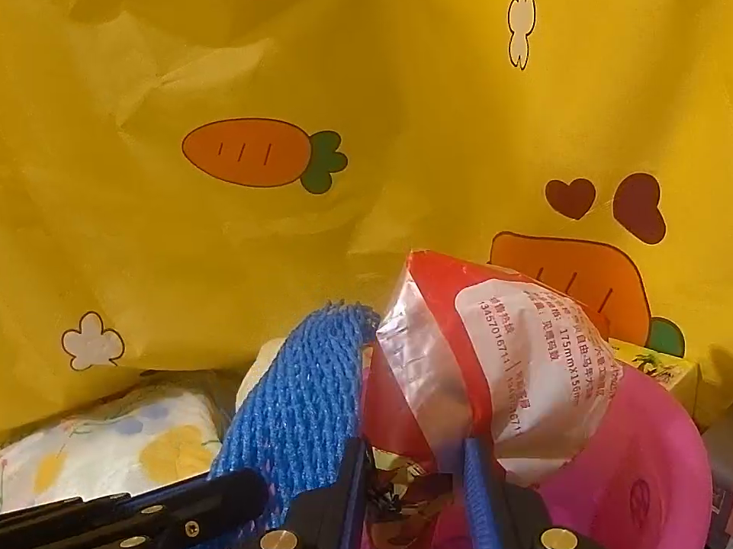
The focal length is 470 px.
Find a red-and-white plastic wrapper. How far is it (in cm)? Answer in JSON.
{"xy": [479, 351], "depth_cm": 11.6}
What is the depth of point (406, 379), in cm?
11.6
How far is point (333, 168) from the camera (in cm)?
46.8
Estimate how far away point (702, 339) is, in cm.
28.5
